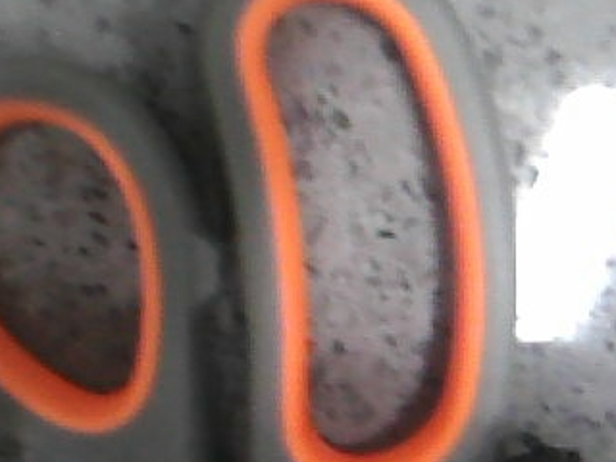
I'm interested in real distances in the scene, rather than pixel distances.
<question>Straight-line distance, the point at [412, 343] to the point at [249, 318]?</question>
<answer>I get 2.2 centimeters.</answer>
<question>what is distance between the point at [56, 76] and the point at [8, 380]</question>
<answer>It's about 4.0 centimeters.</answer>
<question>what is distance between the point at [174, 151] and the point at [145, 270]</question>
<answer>The distance is about 1.6 centimeters.</answer>
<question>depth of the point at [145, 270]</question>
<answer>About 12.0 centimeters from the camera.</answer>
